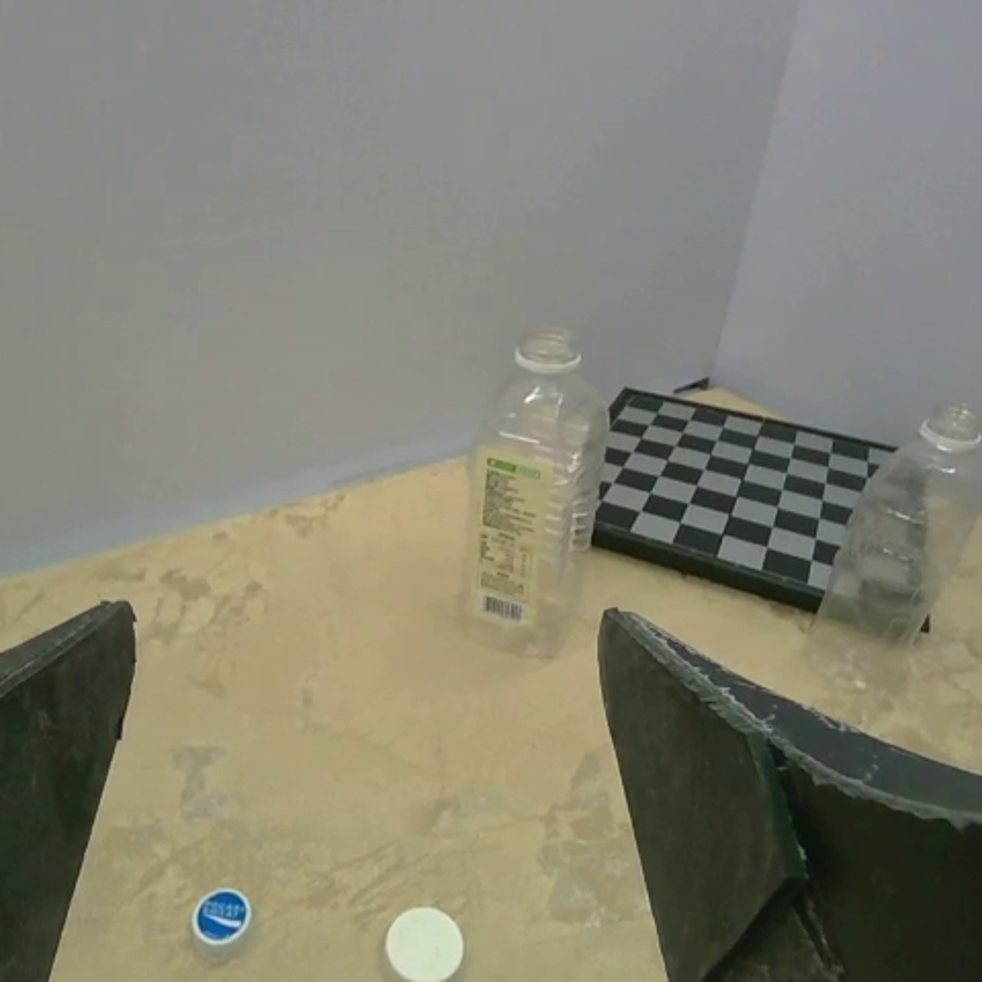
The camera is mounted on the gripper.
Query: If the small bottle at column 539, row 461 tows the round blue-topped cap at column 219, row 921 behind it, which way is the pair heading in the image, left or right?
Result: Right
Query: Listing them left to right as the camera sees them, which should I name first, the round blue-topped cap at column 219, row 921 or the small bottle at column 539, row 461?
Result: The round blue-topped cap
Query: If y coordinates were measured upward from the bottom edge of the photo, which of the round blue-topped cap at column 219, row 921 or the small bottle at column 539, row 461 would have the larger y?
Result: The small bottle
